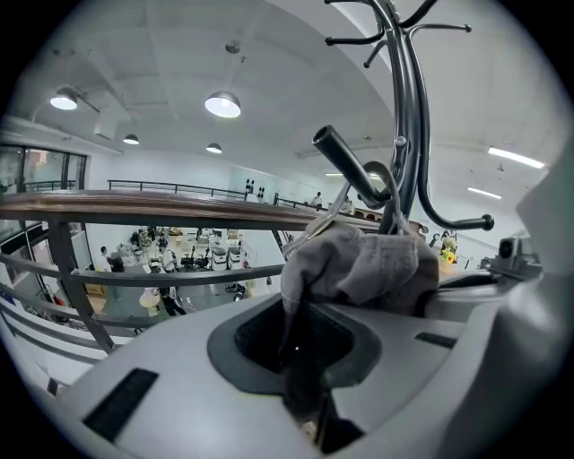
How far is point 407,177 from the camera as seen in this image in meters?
0.115

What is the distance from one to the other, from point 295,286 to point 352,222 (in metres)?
0.609

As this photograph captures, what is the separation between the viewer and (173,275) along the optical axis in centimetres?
30.0

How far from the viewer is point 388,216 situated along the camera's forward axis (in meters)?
0.138

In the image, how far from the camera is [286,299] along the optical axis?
0.284 feet

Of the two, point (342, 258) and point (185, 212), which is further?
point (185, 212)

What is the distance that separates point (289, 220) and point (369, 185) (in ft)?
1.086

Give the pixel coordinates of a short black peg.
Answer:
(344,162)

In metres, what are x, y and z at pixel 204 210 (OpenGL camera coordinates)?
(-0.199, 0.042, -0.284)

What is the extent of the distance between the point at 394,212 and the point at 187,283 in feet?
1.566

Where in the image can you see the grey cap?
[360,265]

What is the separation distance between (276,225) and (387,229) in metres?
0.311

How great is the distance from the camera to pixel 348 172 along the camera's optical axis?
0.080 meters

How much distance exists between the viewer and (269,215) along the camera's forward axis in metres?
0.386

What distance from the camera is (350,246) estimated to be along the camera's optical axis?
0.094 m

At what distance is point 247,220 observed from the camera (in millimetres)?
352

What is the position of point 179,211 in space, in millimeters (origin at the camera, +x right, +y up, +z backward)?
(-245, 39, -254)
